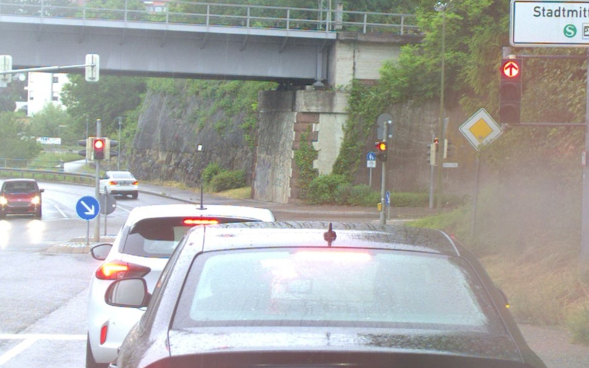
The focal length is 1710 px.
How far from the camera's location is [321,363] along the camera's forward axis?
5.69m

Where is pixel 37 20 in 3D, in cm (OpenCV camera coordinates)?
(-1168, -737, 7725)

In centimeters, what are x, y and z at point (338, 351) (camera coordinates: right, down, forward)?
(15, 56, 573)

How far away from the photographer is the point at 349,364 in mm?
5694

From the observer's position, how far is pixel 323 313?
5747 millimetres

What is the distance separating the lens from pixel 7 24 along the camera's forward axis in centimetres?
7805

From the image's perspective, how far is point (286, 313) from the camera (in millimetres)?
5781

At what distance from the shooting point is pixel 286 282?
18.9 feet

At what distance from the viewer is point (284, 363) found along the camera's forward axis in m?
5.68

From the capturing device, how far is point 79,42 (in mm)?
79136

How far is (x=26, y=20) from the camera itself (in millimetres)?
77135
